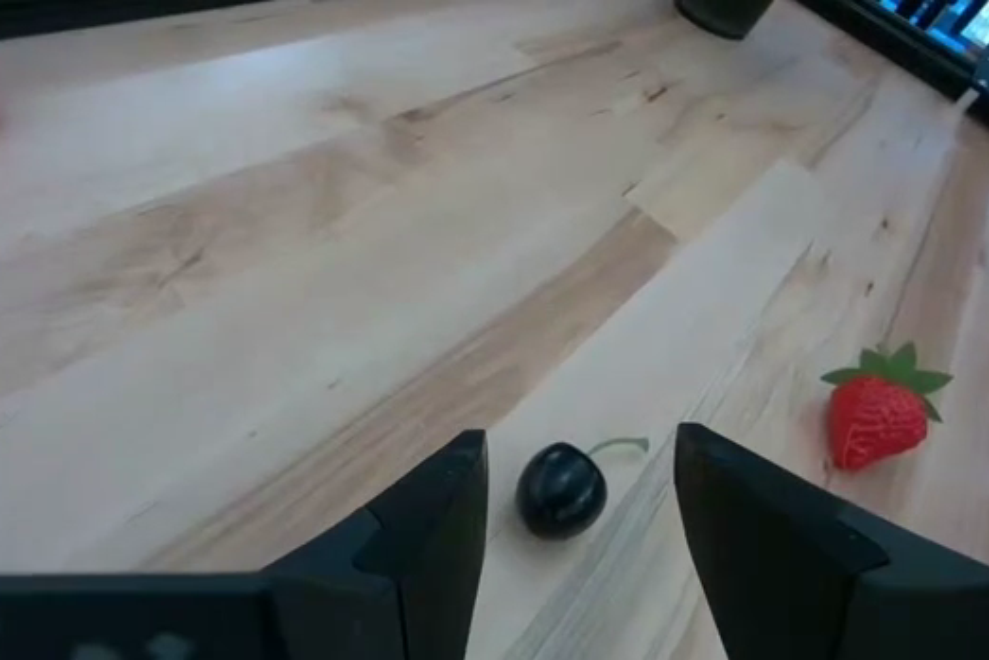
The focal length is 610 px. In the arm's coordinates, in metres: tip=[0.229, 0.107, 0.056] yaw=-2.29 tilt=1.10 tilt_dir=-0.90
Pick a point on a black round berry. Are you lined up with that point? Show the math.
Black round berry: pixel (560, 490)
Going straight down, the gripper lands at: (469, 587)
Error right in the picture ≈ 0.019 m
Error up in the picture ≈ 0.023 m
Picture right, in the arm's axes = (cos(yaw), sin(yaw)) = (cos(-2.29), sin(-2.29)) = (-0.659, -0.752)
Picture up, in the arm's axes = (-sin(yaw), cos(yaw)) = (0.752, -0.659)
Move = error right · picture right + error up · picture up = 0.019 · (-0.659, -0.752) + 0.023 · (0.752, -0.659) = (0.005, -0.029) m
New position = tip + move = (0.229, 0.107) + (0.005, -0.029) = (0.234, 0.078) m
Distance to move = √(0.005² + (-0.029)²) = 0.029 m
Lined up (within 0.02 m)? 0.029 ≥ 0.02, so no
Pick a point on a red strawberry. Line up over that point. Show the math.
Red strawberry: pixel (876, 416)
Going straight down, the gripper lands at: (469, 587)
Error right in the picture ≈ 0.142 m
Error up in the picture ≈ 0.070 m
Picture right, in the arm's axes = (cos(yaw), sin(yaw)) = (cos(-2.29), sin(-2.29)) = (-0.659, -0.752)
Picture up, in the arm's axes = (-sin(yaw), cos(yaw)) = (0.752, -0.659)
Move = error right · picture right + error up · picture up = 0.142 · (-0.659, -0.752) + 0.070 · (0.752, -0.659) = (-0.041, -0.153) m
New position = tip + move = (0.229, 0.107) + (-0.041, -0.153) = (0.188, -0.046) m
Distance to move = √((-0.041)² + (-0.153)²) = 0.158 m
Lined up before the move (within 0.02 m)? 0.158 ≥ 0.02, so no
